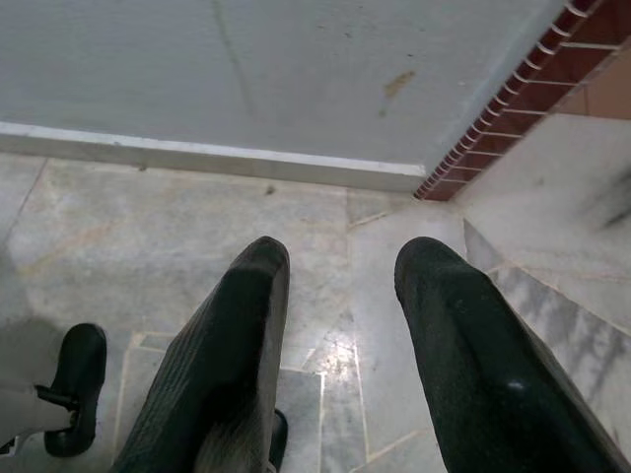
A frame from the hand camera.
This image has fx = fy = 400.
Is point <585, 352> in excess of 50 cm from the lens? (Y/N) Y
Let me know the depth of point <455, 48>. 38.8 cm
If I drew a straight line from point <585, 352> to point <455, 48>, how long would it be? 56.9 cm
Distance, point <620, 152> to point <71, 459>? 111.7 cm
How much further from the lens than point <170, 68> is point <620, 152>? 33.4 cm
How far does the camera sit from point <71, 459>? 60.8 cm
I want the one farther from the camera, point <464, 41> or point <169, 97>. point <169, 97>
